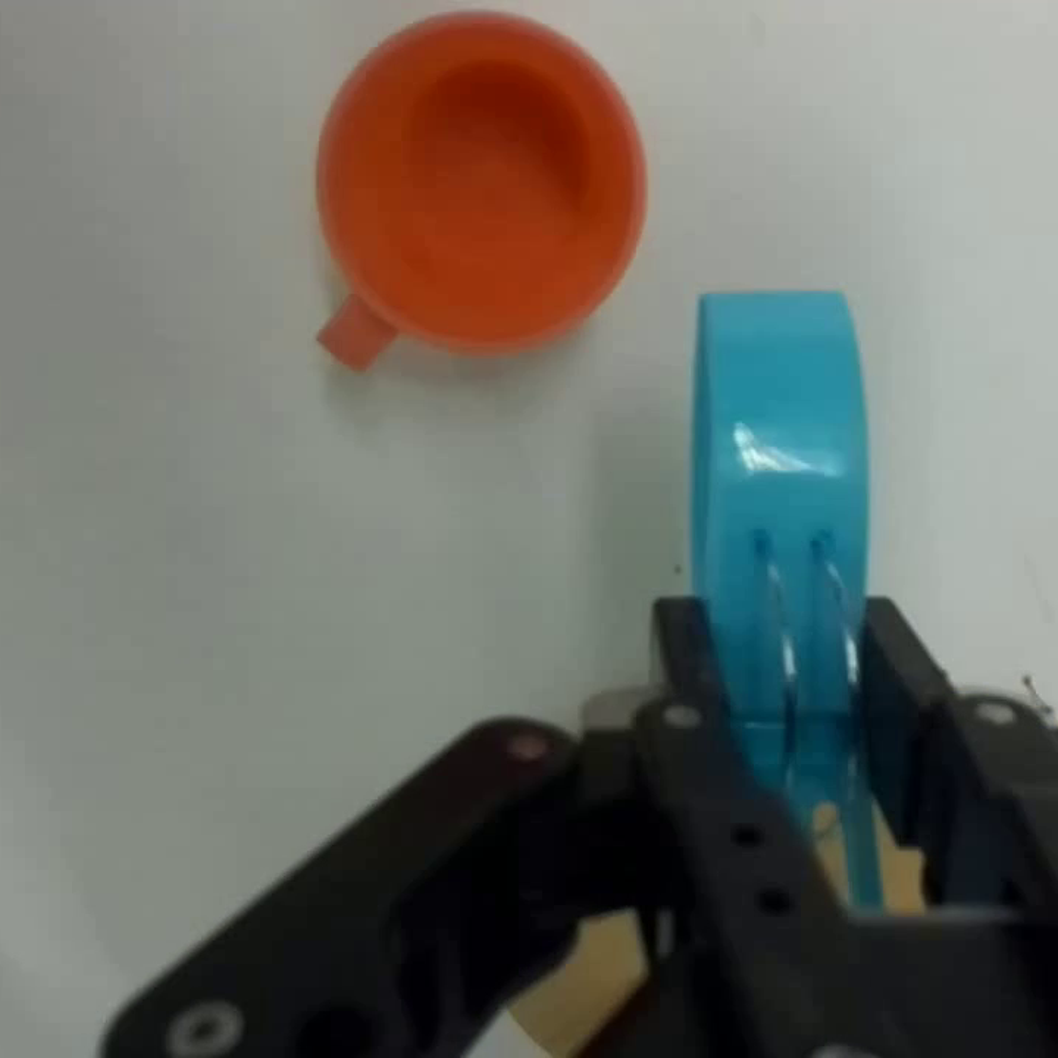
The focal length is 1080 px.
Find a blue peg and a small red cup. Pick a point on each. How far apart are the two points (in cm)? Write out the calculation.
Blue peg: at (779, 388), depth ≈ 16.6 cm
Small red cup: at (492, 182), depth ≈ 21.9 cm
Difference in the image plane ≈ 6.8 cm
Depth difference = 21.9 - 16.6 = 5.3 cm
Distance = √(difference in the image plane² + depth difference²) = √(6.8² + 5.3²) = 8.6 cm
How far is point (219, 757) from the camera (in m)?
0.296
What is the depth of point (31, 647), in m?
0.279
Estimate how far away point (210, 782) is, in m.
0.300
